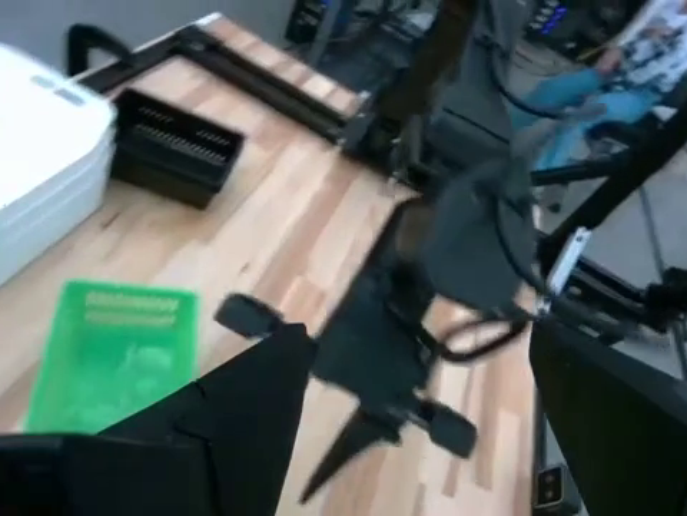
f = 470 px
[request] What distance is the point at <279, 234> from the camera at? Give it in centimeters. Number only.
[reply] 62.8
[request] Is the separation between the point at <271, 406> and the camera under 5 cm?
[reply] no
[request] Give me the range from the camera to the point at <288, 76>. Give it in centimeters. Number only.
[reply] 87.5
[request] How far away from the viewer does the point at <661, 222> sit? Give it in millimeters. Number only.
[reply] 3253
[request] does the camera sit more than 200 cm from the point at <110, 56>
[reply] no
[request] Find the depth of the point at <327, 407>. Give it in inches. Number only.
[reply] 19.7
